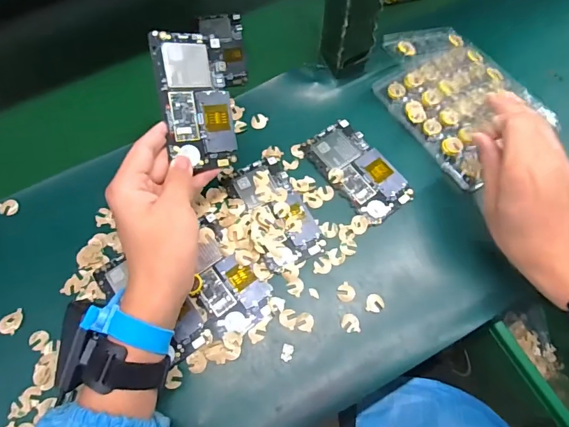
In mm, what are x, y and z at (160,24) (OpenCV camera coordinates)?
(-231, -349, 774)

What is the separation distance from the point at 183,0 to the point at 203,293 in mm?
596

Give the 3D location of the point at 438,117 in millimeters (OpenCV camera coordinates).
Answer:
(182, -113, 492)

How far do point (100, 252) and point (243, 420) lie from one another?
0.22 m

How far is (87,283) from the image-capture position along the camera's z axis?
0.42 meters

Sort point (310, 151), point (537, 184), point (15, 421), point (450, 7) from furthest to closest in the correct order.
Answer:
1. point (450, 7)
2. point (310, 151)
3. point (15, 421)
4. point (537, 184)

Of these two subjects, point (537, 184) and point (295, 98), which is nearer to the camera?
point (537, 184)

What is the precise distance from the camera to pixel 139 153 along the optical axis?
351mm

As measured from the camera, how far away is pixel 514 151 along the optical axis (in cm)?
34.8

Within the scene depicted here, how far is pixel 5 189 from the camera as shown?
0.53m

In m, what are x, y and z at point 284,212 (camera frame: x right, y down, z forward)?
(0.000, -0.001, 0.446)

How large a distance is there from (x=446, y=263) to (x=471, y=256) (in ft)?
0.09

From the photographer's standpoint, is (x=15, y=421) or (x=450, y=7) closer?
(x=15, y=421)

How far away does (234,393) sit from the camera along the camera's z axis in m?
0.39

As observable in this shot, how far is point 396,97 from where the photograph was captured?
50.2cm

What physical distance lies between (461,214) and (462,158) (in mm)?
63

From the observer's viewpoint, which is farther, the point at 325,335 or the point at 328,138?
the point at 328,138

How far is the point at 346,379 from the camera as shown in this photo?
38.8 cm

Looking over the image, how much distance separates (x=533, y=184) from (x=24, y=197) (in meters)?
0.50

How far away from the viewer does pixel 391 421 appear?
53.9 cm

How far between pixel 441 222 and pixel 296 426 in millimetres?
255

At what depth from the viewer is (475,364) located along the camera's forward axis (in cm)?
73.0

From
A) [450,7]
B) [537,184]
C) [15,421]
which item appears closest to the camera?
[537,184]
